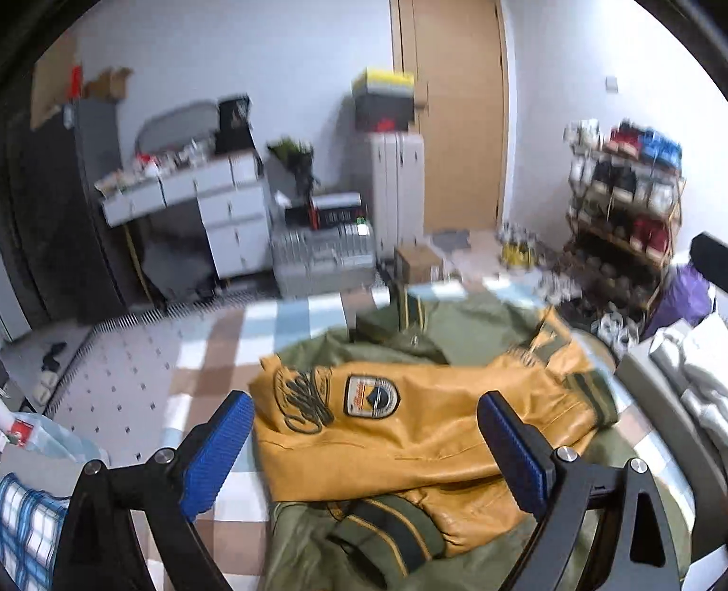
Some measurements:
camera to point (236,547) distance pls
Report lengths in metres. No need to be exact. From the viewpoint of this photo, point (236,547) is 0.14 m away.
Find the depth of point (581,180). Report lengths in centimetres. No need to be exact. The z-distance from the camera to point (581,180) is 105 cm.
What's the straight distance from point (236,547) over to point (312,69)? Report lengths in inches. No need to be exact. The actual distance between point (236,547) and point (312,69) is close to 74 in.
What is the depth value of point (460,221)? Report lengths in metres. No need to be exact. The estimated depth of point (460,221) from the camera is 1.98 m.
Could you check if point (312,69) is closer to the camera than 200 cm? Yes.
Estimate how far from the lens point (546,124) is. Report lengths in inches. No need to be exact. The z-distance from the camera to point (546,124) is 54 in.
